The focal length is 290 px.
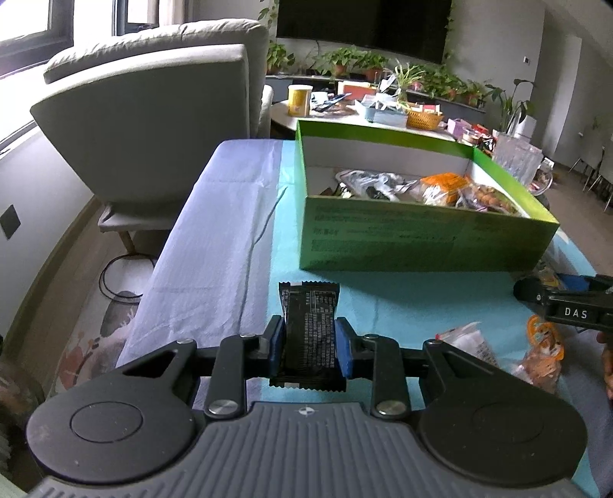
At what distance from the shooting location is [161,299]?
0.198m

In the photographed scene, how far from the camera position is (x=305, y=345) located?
14.0 centimetres

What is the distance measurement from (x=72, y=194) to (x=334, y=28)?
7.699ft

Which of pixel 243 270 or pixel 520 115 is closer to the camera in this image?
pixel 243 270

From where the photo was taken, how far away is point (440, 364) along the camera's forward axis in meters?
0.078

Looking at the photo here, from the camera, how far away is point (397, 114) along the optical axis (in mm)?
929

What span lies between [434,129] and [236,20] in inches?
36.48

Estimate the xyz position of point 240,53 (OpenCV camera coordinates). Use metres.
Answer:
(-0.125, -0.384, 0.431)

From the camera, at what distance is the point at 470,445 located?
0.042 metres

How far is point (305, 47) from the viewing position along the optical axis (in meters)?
2.047

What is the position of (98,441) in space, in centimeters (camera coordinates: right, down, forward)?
(-4.4, 3.9, 3.9)

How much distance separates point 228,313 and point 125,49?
2.048ft

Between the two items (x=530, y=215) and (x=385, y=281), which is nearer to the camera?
(x=385, y=281)

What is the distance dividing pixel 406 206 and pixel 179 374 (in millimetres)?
182

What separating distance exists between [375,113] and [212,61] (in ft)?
2.283

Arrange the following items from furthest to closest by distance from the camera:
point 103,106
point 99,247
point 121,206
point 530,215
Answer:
point 99,247 > point 121,206 > point 103,106 > point 530,215

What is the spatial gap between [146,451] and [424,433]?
2.24 inches

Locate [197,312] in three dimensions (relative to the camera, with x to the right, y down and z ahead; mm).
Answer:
(-78, 39, 194)

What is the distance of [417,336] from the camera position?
0.192 m

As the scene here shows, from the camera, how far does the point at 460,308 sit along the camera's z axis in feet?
0.700

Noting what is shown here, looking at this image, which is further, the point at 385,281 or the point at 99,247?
the point at 99,247

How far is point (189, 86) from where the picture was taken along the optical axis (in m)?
0.458

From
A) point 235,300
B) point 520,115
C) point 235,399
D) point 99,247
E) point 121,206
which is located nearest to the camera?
point 235,399
